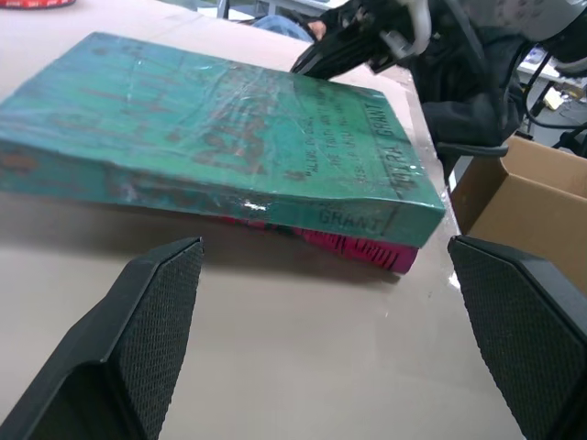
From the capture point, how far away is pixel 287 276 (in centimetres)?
21.2

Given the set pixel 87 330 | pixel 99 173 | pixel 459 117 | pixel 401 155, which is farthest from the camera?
pixel 459 117

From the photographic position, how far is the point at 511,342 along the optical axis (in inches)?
2.87

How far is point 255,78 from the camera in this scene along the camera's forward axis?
29.2cm

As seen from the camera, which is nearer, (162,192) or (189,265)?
(189,265)

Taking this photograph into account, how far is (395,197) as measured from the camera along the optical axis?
197 mm

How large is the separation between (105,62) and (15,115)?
0.092m

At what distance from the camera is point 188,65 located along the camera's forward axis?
0.280 metres

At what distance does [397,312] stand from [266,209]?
96mm

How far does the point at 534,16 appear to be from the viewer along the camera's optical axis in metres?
0.309

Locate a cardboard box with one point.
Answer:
(523, 192)

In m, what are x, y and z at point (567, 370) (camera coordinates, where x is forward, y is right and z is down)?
(0.059, 0.045, 0.025)

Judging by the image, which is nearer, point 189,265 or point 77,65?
point 189,265

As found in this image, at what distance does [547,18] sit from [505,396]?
35.6 centimetres

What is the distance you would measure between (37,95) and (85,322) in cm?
19.5

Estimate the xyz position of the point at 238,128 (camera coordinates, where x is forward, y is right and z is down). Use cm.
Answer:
(22.3, -3.4, -5.7)

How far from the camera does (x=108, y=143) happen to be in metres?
0.181

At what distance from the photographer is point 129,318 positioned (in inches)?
2.43
